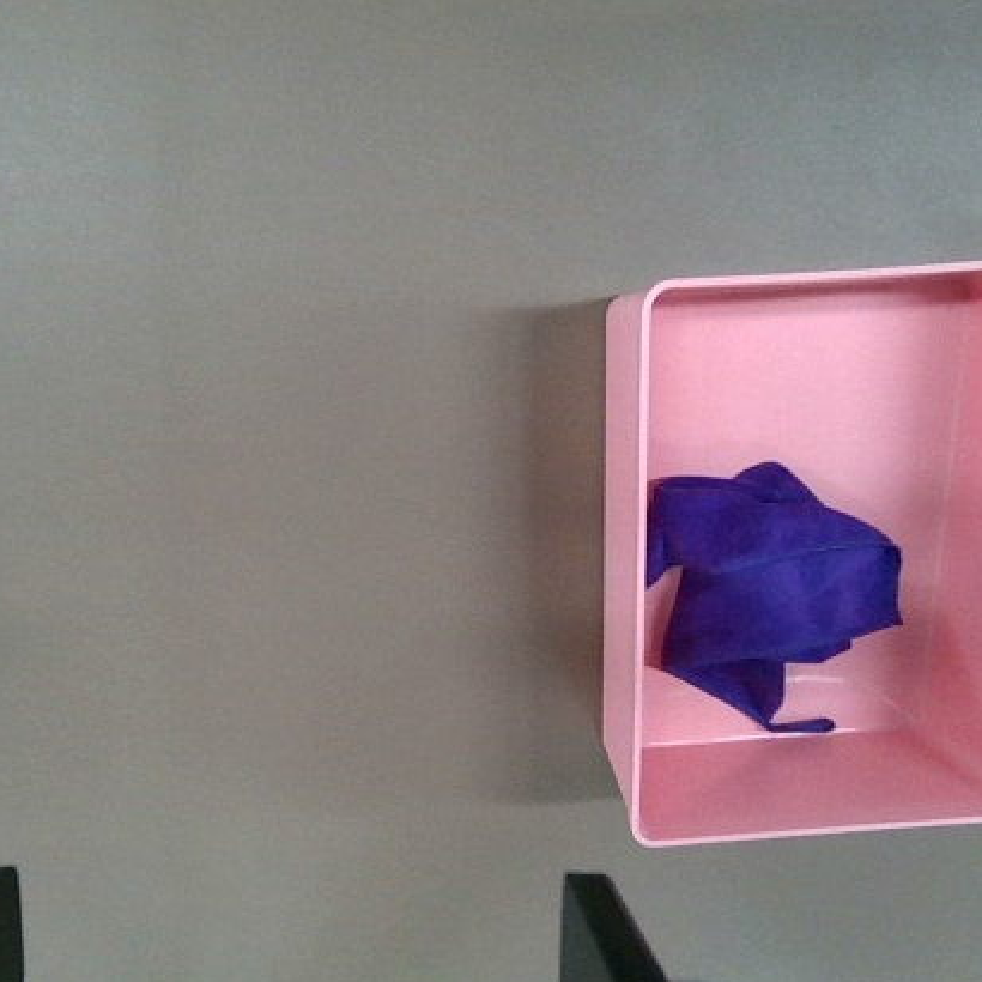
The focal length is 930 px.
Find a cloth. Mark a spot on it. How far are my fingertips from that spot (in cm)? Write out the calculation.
Where the fingertips would meet: pixel (301, 894), depth ~ 16.4 cm
Cloth: pixel (791, 578), depth ~ 56.8 cm
Forward = object depth - fingertip depth = 56.8 - 16.4 = 40.4 cm
Right of the fingertips ~ 27.5 cm
Down from the fingertips ~ -4.7 cm
Straight-line distance = sqrt(forward**2 + right**2 + down**2) = sqrt(40.4**2 + 27.5**2 + (-4.7)**2) = 49.1 cm
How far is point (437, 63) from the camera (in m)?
0.517
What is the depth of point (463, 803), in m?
0.650
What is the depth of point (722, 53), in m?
0.519
